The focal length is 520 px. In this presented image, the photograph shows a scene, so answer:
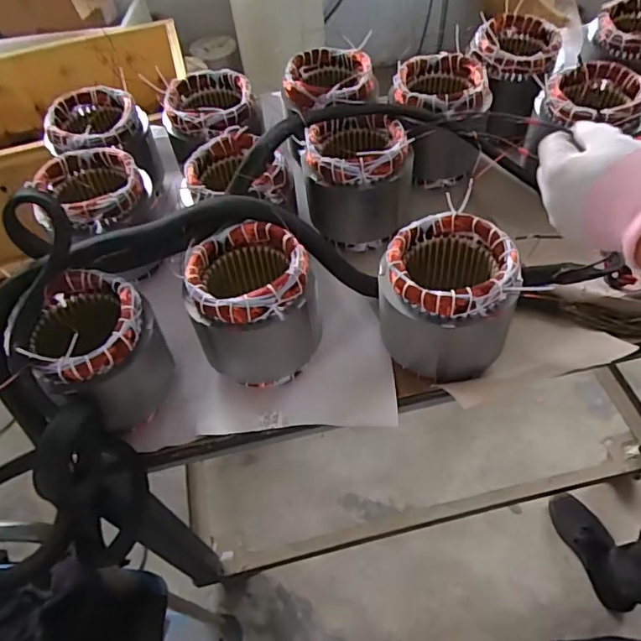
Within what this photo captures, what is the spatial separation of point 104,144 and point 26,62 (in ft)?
3.679

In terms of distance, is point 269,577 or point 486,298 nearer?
point 486,298

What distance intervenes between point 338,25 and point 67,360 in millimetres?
1993

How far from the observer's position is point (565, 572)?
47.72 inches

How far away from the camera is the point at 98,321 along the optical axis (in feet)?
1.971

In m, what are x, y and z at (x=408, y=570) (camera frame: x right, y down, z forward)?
(0.205, 0.586, 1.218)

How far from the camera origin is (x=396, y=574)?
1212 mm

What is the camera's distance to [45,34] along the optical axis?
1670mm

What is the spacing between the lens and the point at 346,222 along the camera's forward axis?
2.461 ft

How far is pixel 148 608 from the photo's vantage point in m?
0.655

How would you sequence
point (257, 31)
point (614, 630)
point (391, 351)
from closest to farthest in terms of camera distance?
point (391, 351), point (614, 630), point (257, 31)

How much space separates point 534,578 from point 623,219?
43.29 inches

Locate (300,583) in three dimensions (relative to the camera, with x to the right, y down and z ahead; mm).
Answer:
(-45, 602, 1191)

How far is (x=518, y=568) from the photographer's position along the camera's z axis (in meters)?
1.225

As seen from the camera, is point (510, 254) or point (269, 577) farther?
point (269, 577)

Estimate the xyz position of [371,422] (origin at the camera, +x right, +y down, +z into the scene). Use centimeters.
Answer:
(5.9, 11.8, 60.3)

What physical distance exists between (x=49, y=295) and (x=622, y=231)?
54.2 centimetres

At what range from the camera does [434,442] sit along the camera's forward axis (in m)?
1.387

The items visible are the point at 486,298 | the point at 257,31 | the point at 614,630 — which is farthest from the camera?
the point at 257,31

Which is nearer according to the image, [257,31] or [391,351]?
[391,351]

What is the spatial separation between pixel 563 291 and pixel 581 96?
12.89 inches

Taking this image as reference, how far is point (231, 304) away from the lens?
21.40 inches

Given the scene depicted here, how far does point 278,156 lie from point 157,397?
0.348m
